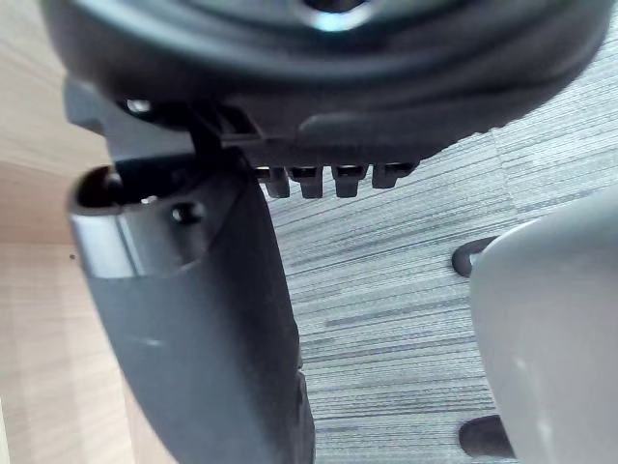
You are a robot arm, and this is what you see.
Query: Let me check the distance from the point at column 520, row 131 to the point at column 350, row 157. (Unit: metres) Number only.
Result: 0.554
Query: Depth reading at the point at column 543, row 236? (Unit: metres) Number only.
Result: 0.101
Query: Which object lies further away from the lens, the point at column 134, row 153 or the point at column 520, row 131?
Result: point at column 520, row 131
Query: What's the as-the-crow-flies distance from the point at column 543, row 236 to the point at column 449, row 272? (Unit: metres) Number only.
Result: 0.450
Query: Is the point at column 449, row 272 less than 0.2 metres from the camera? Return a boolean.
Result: False
